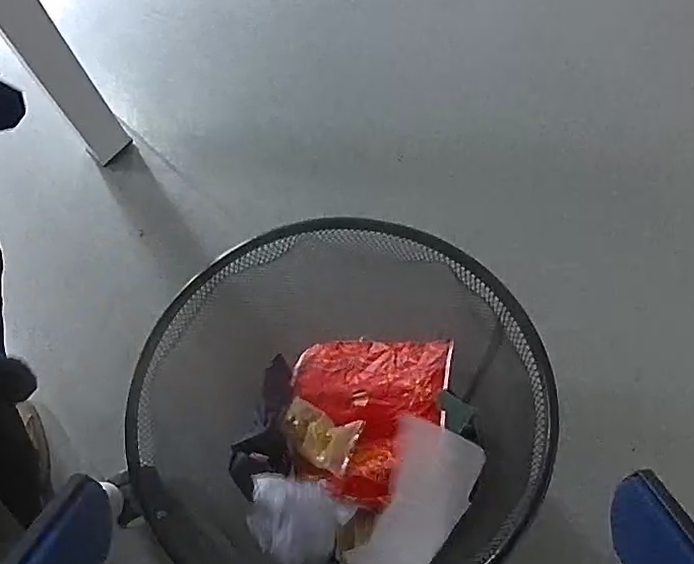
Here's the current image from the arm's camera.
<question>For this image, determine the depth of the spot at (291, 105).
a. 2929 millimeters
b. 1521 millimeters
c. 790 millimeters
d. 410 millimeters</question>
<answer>c.</answer>
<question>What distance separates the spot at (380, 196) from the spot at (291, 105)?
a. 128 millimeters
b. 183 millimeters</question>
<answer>b.</answer>
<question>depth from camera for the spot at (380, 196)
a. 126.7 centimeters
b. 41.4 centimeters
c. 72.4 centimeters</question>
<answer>c.</answer>
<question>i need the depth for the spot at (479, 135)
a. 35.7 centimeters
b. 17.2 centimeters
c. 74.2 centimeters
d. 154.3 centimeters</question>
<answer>c.</answer>
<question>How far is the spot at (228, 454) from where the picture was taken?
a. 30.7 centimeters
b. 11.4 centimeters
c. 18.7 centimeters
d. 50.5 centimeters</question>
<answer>d.</answer>
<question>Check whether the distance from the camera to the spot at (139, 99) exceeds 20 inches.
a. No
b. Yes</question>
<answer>b.</answer>
